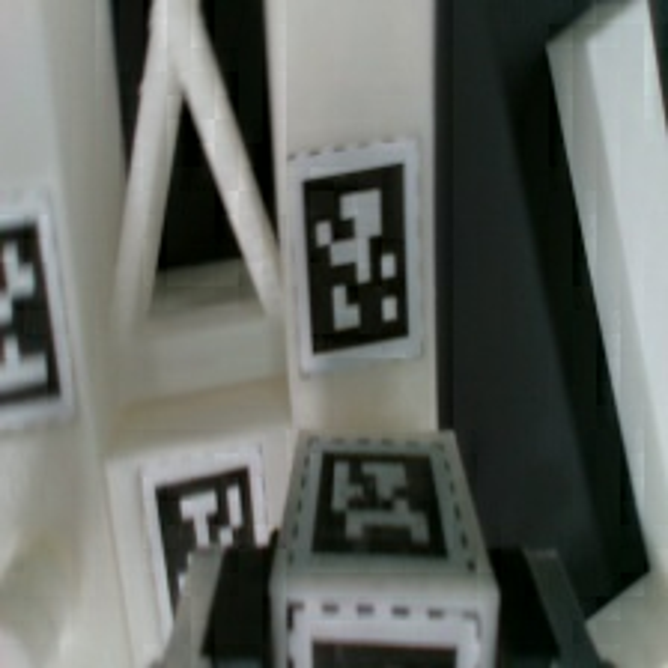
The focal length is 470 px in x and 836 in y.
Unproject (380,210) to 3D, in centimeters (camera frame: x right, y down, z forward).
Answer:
(0.9, -1.4, 9.8)

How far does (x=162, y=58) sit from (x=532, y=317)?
161mm

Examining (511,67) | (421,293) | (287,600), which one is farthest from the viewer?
(511,67)

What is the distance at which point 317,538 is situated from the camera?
6.9 centimetres

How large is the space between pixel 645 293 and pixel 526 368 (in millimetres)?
49

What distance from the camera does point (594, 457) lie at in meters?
0.215

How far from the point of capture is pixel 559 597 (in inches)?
2.86

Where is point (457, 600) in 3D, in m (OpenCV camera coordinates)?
(0.016, 0.021, 0.064)

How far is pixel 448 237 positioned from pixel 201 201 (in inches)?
3.98

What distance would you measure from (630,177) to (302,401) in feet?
0.430

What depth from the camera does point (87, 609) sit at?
10.9 centimetres

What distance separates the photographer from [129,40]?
17.7cm

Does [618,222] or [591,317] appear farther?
[591,317]

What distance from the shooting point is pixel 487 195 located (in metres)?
0.194

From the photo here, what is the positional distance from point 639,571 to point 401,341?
19.0 centimetres

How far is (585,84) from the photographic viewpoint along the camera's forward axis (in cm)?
16.5

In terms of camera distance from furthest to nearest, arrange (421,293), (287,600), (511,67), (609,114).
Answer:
(511,67) > (609,114) > (421,293) > (287,600)

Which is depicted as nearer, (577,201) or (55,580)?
(55,580)

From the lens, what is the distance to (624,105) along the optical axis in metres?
0.161

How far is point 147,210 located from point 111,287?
1.8 cm

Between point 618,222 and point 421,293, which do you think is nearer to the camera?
point 421,293

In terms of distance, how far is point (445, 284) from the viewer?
0.653ft

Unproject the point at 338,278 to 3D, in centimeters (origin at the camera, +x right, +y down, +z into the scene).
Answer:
(0.0, -0.6, 10.0)
